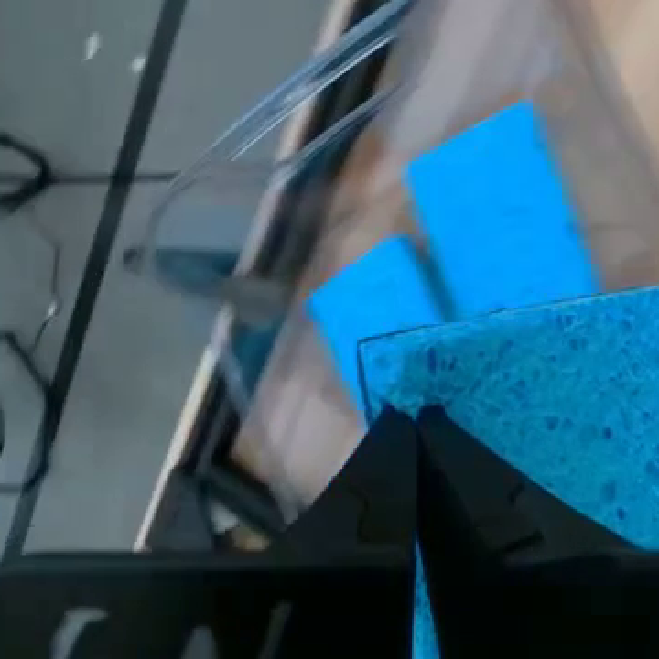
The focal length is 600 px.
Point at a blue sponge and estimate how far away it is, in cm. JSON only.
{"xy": [493, 204], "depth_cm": 25.1}
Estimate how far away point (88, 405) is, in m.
1.616
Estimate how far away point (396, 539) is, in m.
0.061
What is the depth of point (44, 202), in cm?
162.2
